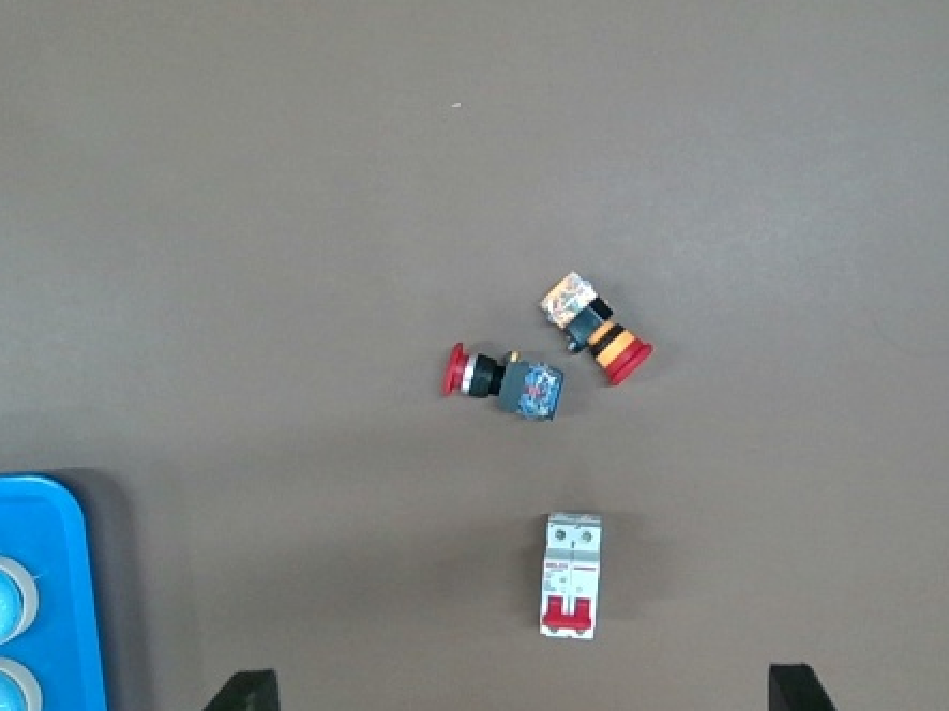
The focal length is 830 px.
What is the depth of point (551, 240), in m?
0.571
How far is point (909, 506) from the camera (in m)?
0.582
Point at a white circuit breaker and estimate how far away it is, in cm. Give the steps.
Pixel: (570, 532)
Edge pixels: (566, 638), (575, 514)
Size in the image = √((575 - 566)² + (638 - 514)²) = 124 px
Real size ≈ 7.9 cm
Distance from the camera = focal length · real size / size in the image = 830 · 7.9 / 124 = 52.9 cm
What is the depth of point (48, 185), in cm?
57.5
